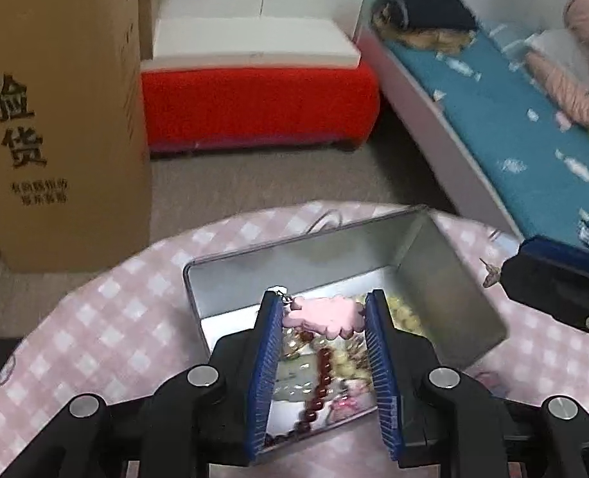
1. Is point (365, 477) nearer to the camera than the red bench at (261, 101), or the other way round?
point (365, 477)
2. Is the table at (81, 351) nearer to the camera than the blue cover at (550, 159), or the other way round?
table
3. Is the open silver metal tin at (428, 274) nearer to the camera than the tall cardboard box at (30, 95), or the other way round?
open silver metal tin
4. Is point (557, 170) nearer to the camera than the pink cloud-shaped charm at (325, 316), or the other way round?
pink cloud-shaped charm at (325, 316)
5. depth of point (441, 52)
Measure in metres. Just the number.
1.206
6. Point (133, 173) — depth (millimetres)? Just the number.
868
